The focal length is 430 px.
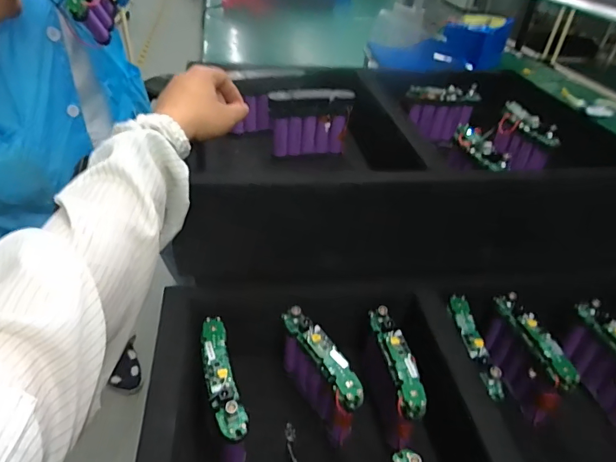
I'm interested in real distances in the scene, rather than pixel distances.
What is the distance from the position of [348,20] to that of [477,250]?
6.076 feet

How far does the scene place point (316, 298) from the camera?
48.7 centimetres

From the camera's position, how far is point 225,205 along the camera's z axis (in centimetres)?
44.8

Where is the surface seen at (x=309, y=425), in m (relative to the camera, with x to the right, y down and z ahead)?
(0.001, 0.199, 0.436)

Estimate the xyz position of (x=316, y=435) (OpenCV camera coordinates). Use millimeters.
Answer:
(8, 205, 428)

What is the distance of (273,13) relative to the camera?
2.014 metres

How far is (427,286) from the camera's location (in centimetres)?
48.8

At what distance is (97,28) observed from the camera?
617 mm

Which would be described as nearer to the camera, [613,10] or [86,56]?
[613,10]

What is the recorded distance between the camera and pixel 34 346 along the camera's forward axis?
21.4 cm

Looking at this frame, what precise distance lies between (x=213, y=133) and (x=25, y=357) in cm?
29.5

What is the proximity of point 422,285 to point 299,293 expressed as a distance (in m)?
0.141

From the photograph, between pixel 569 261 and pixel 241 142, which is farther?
pixel 241 142

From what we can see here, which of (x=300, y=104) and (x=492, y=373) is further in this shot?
(x=300, y=104)

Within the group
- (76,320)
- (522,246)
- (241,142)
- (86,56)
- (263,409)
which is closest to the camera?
(76,320)

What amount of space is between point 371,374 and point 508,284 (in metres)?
0.195

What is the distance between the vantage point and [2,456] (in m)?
0.180

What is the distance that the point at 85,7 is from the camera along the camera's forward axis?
0.582 meters

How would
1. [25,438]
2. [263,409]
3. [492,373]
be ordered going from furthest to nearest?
1. [263,409]
2. [492,373]
3. [25,438]

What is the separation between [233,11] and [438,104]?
1655mm

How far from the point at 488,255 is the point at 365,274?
143 mm

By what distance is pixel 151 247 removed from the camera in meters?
0.305

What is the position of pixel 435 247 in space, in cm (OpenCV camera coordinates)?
(14.5, 1.9, 48.6)
